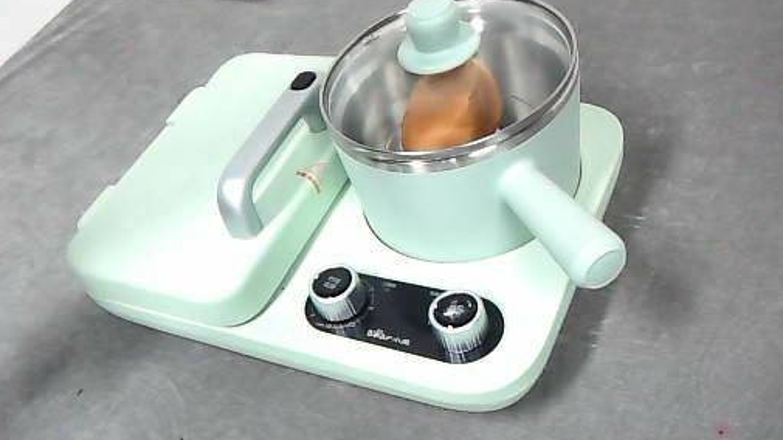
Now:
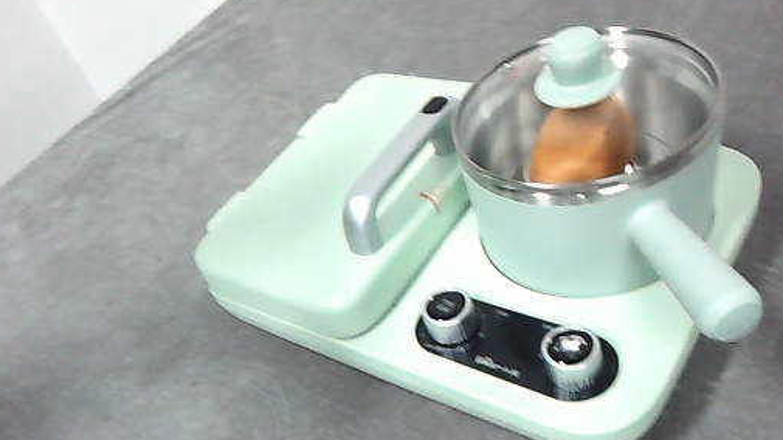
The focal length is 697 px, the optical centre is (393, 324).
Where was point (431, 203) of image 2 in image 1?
[310, 181]
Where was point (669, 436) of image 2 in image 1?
[558, 386]
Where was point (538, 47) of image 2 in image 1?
[399, 16]
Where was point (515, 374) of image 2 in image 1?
[406, 343]
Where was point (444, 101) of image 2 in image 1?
[313, 76]
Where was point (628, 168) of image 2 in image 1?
[496, 130]
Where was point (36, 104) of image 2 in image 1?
out of view
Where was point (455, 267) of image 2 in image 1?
[339, 243]
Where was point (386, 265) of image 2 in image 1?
[269, 247]
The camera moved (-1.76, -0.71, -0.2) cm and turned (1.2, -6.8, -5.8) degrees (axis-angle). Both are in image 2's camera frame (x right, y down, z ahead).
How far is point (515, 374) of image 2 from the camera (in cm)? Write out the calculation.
Same point in image 1: (406, 343)
Lens distortion: small
With the camera's turn undone = (406, 343) rotated by (-1.2, 6.8, 5.8) degrees = (486, 363)
Disparity in x = 486 - 515 = -29 px
Pixels from centre = 486 - 393 = 93 px
Depth = (focal length * move right - pixels from centre * move ahead) / disparity = (697 * (-1.76) - 93 * (-0.2)) / (-29) = (-1226.72 - (-18.6)) / (-29) = -1208.12 / (-29) = 41.7 cm
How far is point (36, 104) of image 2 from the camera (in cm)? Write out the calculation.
Same point in image 1: out of view, so can't triangulate
Depth by eye: about 152.5 cm
